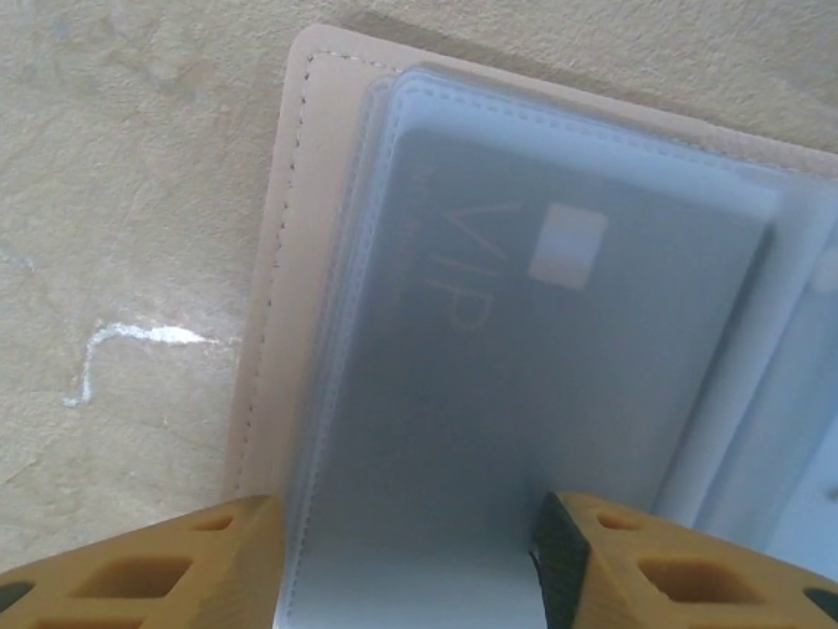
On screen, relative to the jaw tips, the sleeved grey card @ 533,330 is higher.
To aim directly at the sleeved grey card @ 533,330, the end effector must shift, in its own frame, up.
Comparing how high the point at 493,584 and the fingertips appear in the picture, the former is lower.
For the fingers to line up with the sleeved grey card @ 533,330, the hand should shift 2 centimetres to the right.
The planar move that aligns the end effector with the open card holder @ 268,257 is 2 centimetres to the left and 4 centimetres up.
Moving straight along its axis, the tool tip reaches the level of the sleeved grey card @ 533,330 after 1 centimetre.
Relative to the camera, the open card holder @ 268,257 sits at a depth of 9 centimetres.
